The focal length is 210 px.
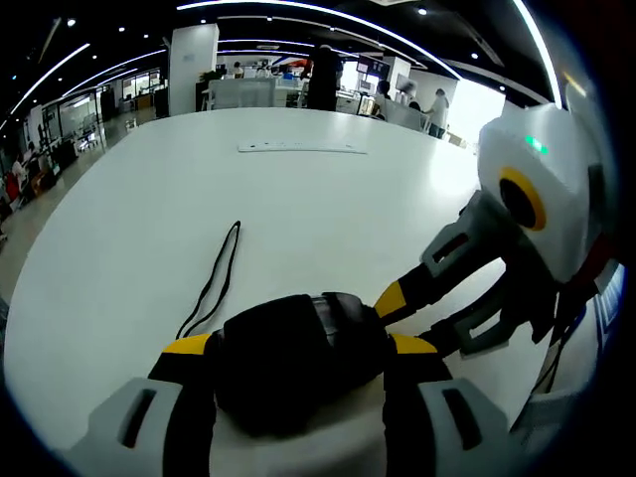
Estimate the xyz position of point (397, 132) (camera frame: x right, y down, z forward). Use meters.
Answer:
(0.408, -0.519, 0.829)

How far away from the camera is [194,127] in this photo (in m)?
0.499

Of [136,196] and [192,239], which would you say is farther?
[136,196]

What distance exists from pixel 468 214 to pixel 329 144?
0.420 m

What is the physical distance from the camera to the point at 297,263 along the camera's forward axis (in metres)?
0.196

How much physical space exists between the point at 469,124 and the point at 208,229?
20.906 feet

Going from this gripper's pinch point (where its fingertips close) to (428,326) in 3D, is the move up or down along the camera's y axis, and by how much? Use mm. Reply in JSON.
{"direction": "down", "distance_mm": 20}

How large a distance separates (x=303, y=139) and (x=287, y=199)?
10.95 inches

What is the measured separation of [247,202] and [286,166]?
0.415ft

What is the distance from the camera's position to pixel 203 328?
5.34 inches

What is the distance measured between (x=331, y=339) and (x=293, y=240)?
0.155 metres

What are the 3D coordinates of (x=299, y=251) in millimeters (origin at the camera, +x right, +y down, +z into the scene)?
(-11, 9, 207)

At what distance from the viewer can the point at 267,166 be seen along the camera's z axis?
334 millimetres

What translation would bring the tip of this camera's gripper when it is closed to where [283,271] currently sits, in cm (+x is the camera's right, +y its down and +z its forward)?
(-2.7, -3.3, 7.1)

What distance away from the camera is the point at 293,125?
56.4cm

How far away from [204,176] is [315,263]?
230 millimetres

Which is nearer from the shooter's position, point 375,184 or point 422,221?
point 422,221

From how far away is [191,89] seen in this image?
131.43 inches

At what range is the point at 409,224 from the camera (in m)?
0.276

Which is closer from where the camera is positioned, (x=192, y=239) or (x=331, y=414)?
(x=331, y=414)

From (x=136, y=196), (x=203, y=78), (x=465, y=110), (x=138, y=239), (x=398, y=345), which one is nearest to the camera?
(x=398, y=345)

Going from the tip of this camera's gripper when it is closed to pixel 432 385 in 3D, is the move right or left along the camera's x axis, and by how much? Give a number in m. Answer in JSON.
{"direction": "right", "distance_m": 0.040}

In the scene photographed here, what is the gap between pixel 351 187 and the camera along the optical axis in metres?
0.320

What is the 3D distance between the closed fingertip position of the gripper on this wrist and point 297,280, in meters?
0.073

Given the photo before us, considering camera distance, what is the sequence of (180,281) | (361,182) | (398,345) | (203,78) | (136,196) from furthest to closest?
1. (203,78)
2. (361,182)
3. (136,196)
4. (180,281)
5. (398,345)

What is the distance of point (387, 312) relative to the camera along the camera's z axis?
141 millimetres

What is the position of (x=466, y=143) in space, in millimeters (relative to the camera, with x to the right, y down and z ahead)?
(4121, -2621, 3921)
